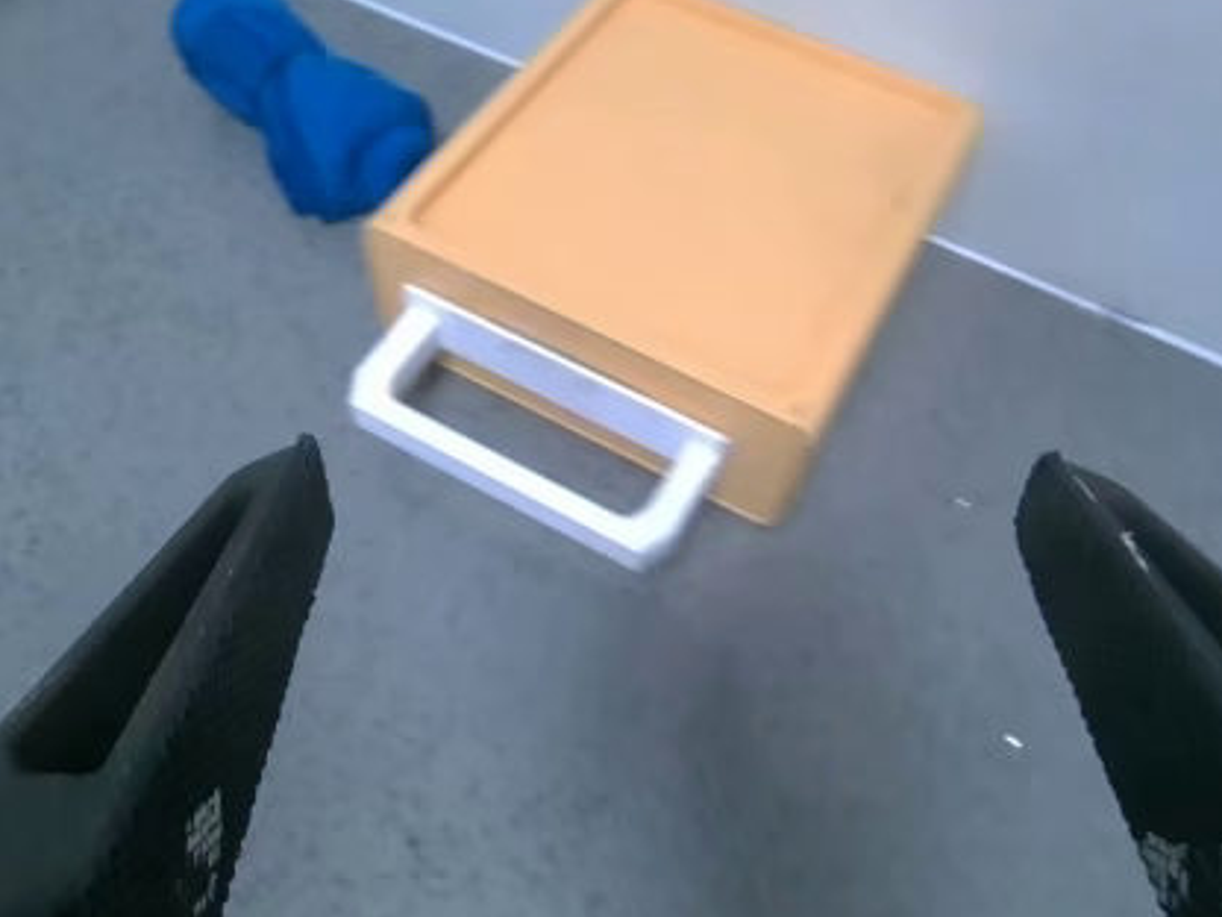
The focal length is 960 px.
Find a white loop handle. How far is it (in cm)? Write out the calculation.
Position in the image: (436, 327)
Opposite edges: (375, 351), (693, 510)
Size in the image = √((693 − 375)² + (510 − 351)²) = 356 px
Actual size ≈ 14.6 cm
Distance = focal length × actual size ÷ size in the image = 960 × 14.6 ÷ 356 = 39.4 cm
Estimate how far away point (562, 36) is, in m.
0.439
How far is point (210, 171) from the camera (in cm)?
49.4
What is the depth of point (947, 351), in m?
0.465
